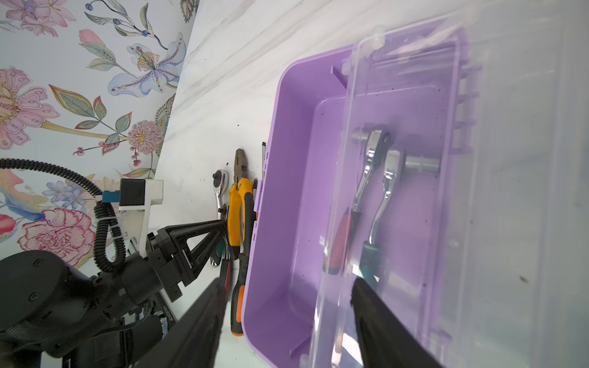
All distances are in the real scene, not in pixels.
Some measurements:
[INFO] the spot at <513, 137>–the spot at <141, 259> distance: 384 mm.
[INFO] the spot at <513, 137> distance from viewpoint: 157 mm.
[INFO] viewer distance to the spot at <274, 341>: 200 mm.
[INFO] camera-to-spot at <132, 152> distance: 583 mm.
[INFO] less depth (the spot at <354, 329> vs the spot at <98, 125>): The spot at <354, 329>.
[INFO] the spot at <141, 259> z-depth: 252 mm.
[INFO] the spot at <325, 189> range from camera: 247 mm.
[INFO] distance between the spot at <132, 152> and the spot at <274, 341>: 609 mm.
